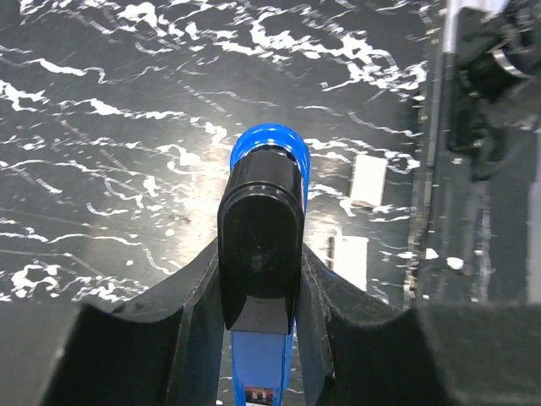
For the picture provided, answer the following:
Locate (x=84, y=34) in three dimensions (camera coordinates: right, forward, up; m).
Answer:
(-0.204, 0.371, 0.194)

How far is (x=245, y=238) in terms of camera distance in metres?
0.104

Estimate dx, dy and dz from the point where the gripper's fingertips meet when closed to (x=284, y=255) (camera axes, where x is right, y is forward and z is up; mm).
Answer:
(8, -43, 2)

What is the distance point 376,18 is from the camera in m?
0.412

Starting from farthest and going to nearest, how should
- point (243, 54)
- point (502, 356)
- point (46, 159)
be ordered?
point (243, 54) → point (46, 159) → point (502, 356)

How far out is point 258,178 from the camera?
3.99 inches

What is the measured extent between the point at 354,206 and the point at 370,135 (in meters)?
0.087

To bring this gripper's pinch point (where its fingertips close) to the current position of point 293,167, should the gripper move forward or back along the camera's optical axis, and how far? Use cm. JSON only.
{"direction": "back", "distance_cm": 3.5}

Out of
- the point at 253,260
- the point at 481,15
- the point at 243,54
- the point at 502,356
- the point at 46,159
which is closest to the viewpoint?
the point at 502,356

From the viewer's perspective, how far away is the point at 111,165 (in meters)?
0.346

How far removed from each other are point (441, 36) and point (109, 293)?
1.615 ft

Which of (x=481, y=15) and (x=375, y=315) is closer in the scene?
(x=375, y=315)

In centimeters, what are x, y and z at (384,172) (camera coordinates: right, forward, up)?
(13.5, 37.4, 3.7)

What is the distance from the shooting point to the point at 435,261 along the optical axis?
363mm

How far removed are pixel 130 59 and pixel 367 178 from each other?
29.4 cm

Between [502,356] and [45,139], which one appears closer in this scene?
[502,356]

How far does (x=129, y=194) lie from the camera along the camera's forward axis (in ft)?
1.123

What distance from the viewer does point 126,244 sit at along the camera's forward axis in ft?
1.091

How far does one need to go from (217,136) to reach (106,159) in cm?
11.9

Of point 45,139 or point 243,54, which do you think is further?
point 243,54

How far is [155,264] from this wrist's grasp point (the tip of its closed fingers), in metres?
0.216

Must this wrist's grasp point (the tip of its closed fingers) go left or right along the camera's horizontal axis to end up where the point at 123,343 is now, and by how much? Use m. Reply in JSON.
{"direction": "left", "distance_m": 0.018}

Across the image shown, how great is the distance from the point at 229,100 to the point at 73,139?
6.74 inches

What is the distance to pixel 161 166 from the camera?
351 mm

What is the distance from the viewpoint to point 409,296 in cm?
35.1

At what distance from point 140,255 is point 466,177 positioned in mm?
374

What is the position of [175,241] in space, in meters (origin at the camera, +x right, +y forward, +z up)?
(-0.091, 0.338, -0.036)
